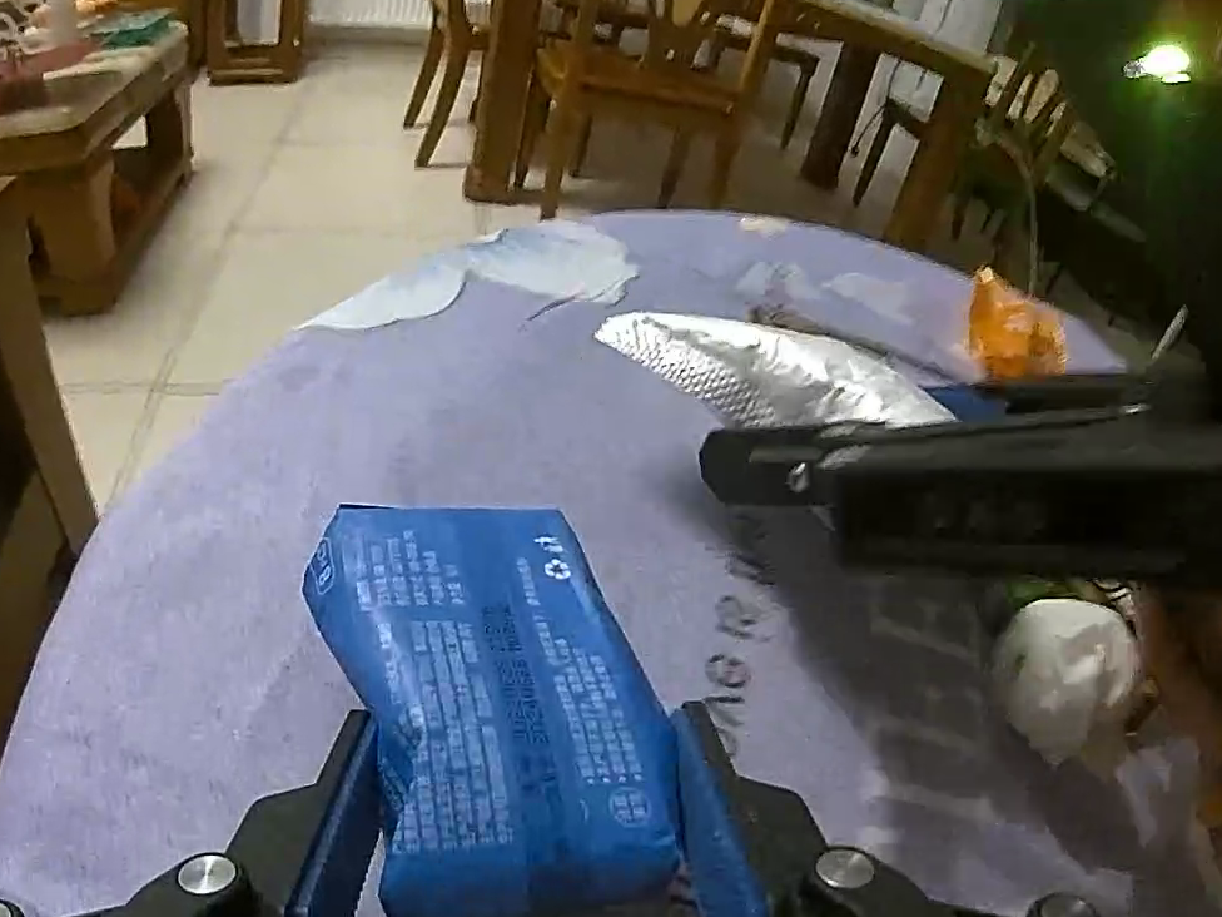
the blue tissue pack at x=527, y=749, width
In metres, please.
0.043 metres

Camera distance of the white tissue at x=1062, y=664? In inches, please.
5.3 inches

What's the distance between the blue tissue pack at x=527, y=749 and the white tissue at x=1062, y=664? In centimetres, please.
11.7 centimetres

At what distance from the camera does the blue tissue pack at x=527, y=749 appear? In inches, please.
4.3 inches

